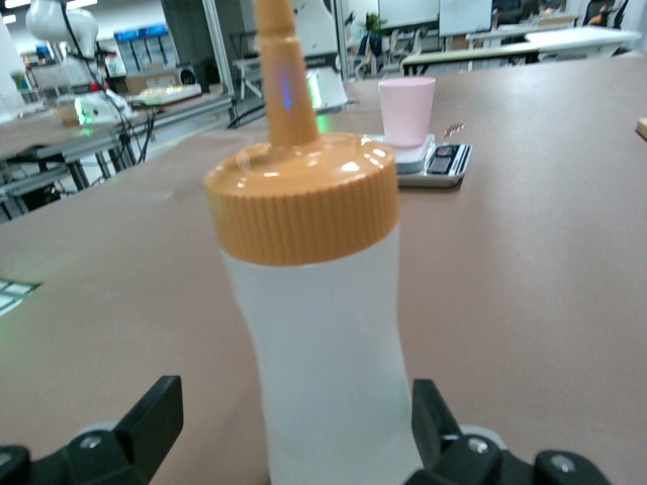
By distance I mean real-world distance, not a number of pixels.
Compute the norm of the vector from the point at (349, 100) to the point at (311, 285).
48.0 inches
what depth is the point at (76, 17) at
55.2 inches
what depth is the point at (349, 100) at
48.0 inches
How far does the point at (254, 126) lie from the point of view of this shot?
40.2 inches
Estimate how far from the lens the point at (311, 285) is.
3.7 inches
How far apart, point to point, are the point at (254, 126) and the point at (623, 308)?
36.3 inches
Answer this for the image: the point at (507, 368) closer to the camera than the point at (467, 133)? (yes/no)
Yes
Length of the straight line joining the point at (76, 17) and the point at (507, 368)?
70.3 inches
